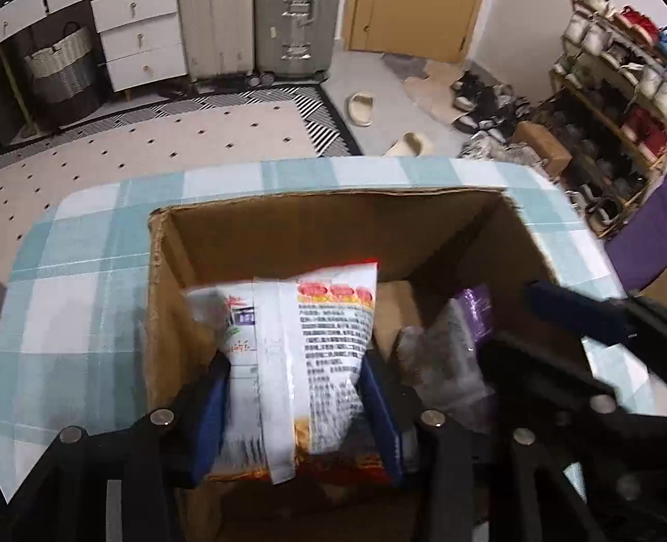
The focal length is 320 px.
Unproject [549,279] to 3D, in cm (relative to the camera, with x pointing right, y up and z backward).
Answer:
(14.2, -0.5, -17.4)

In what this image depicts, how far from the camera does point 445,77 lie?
7.033 feet

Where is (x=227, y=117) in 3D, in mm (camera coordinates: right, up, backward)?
(-480, 730, -1322)

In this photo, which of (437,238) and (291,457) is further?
(437,238)

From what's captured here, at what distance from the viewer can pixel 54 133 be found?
1.15 meters

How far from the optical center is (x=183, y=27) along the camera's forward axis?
43.83 inches

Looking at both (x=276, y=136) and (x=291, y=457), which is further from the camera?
(x=276, y=136)

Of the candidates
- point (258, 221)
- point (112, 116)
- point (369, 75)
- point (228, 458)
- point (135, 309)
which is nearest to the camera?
point (228, 458)

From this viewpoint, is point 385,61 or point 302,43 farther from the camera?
point 385,61

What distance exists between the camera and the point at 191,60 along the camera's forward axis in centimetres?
129.6

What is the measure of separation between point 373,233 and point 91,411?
24.5 centimetres

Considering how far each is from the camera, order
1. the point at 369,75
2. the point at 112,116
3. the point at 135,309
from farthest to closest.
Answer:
the point at 369,75
the point at 112,116
the point at 135,309

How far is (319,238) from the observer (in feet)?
0.66

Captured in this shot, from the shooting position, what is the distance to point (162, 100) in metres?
1.36

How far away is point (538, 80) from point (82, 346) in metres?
2.83

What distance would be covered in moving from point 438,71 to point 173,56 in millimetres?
2043

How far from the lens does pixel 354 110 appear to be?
1.49 m

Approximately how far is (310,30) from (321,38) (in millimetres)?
87

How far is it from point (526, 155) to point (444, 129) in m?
0.48

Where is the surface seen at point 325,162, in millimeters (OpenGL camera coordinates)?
(-7, 124, -351)

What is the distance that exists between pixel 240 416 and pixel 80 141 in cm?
172.9

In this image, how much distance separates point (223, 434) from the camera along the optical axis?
0.09 meters

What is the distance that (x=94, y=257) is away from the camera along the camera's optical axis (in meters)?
0.24
